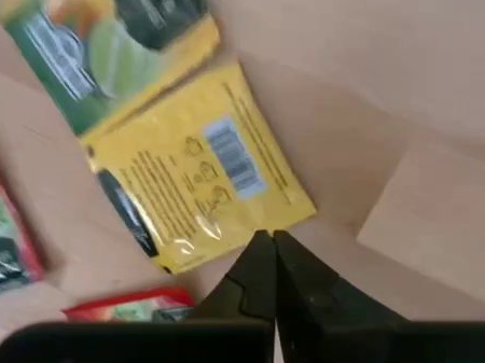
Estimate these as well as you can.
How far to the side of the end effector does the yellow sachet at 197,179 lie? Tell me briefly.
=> 1.1 in left, roughly.
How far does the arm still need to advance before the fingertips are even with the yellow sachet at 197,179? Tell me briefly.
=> 1.3 in in the pointing direction.
